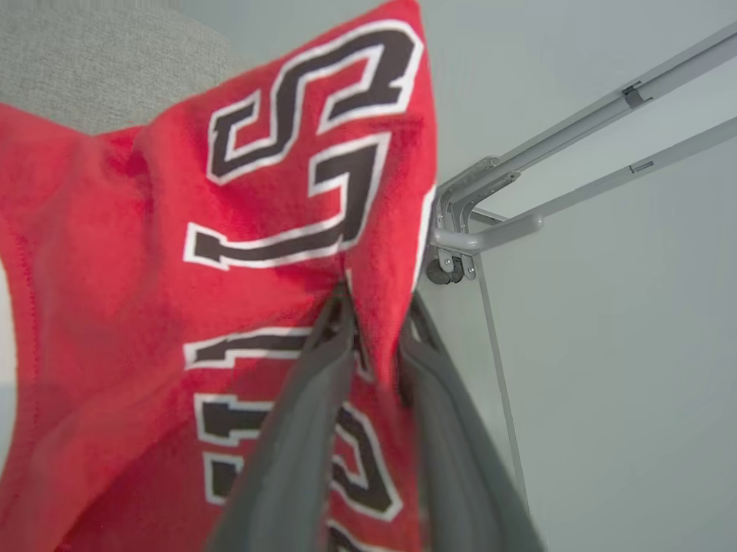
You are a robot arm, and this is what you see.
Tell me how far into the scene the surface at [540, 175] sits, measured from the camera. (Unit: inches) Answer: Close to 30.1in.
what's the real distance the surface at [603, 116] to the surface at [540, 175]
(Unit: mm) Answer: The distance is about 174mm.
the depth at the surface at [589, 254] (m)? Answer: That's 0.692m.
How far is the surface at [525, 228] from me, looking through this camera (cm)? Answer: 76.9cm or so.
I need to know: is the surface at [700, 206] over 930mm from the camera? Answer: Nope.
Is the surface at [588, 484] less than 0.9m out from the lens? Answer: Yep.
